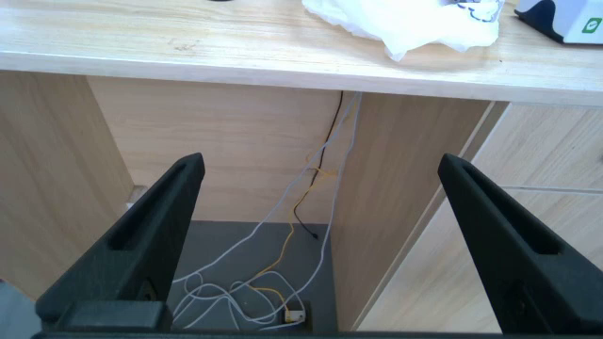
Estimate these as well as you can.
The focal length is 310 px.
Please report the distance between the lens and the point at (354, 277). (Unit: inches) About 33.5 inches.
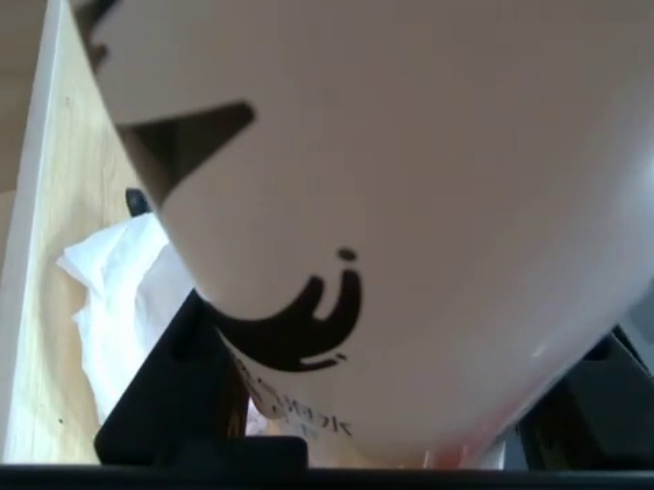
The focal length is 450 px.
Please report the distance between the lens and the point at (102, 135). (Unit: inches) About 23.3 inches.
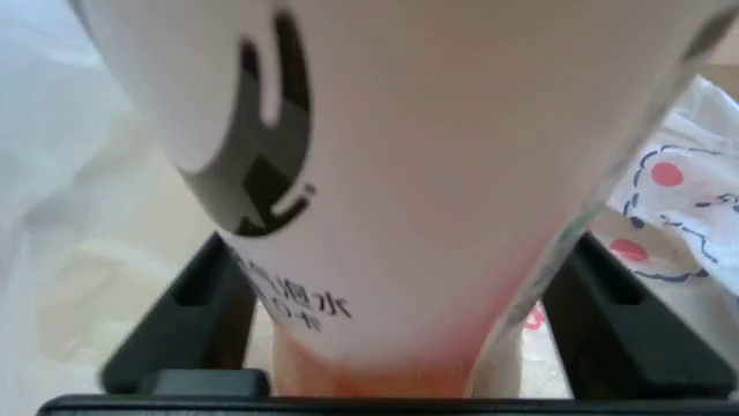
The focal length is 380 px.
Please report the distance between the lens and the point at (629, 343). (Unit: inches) About 2.7 inches.
